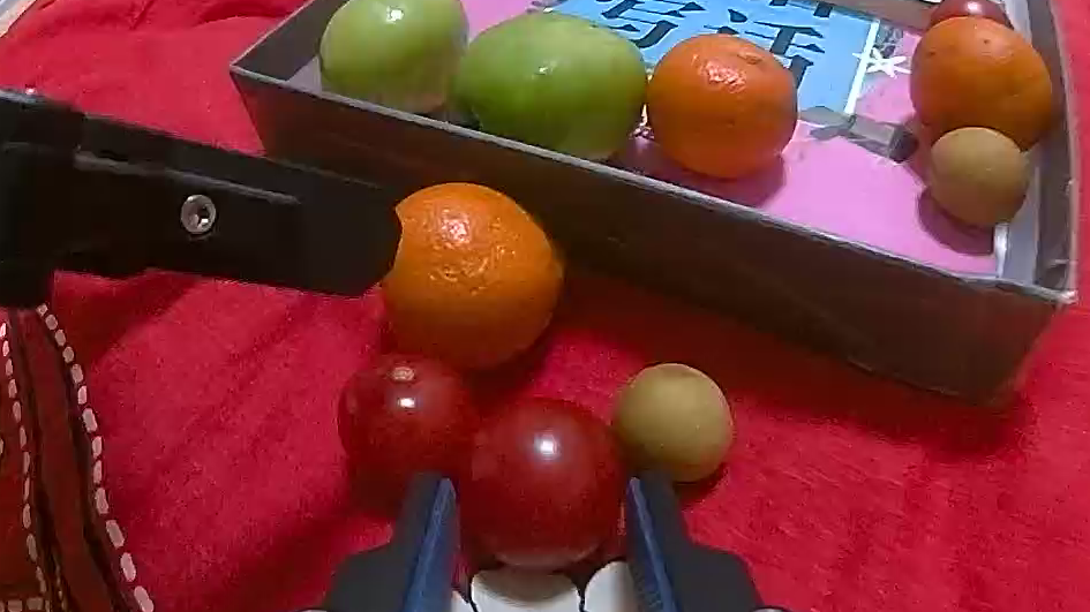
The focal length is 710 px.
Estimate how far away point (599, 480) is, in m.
0.122
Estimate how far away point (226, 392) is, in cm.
16.1
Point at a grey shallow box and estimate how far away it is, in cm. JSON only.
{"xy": [901, 317], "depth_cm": 12.6}
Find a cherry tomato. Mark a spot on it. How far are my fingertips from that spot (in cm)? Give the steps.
Where the fingertips would meet: pixel (551, 505), depth ≈ 12.9 cm
Cherry tomato: pixel (542, 478), depth ≈ 12.0 cm
Forward = object depth − fingertip depth = 12.0 − 12.9 = -0.9 cm
Right of the fingertips ≈ -0.2 cm
Down from the fingertips ≈ -0.8 cm
Total distance = √(forward² + right² + down²) = √((-0.9)² + (-0.2)² + (-0.8)²) = 1.2 cm
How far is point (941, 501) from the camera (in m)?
0.120
